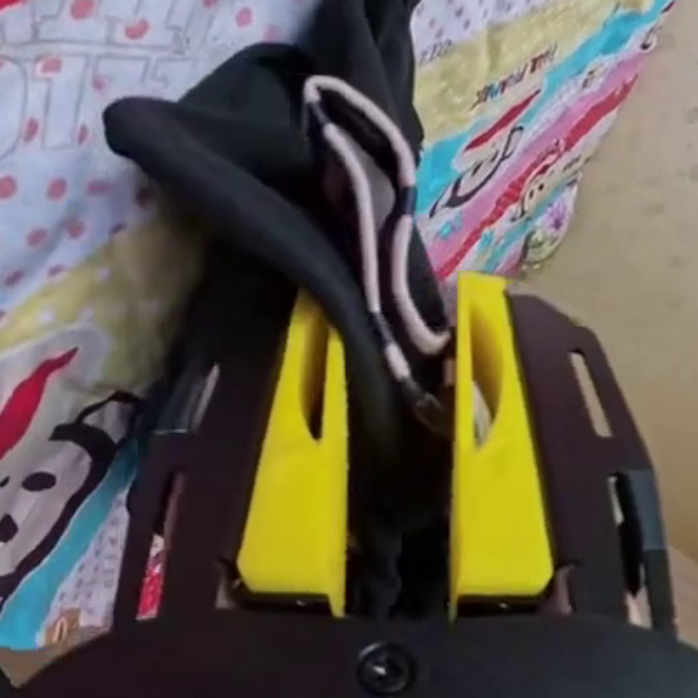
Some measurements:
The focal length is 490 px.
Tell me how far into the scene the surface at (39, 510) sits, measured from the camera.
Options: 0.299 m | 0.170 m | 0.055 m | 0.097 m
0.299 m

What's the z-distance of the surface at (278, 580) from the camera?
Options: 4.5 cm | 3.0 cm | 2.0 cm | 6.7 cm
6.7 cm

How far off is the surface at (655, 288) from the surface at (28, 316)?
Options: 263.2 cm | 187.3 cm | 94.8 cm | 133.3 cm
187.3 cm

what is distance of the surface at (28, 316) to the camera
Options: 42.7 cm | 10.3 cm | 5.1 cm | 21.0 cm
21.0 cm

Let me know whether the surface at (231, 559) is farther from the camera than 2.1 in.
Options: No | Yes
Yes

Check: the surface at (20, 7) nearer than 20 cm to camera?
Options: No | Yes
Yes

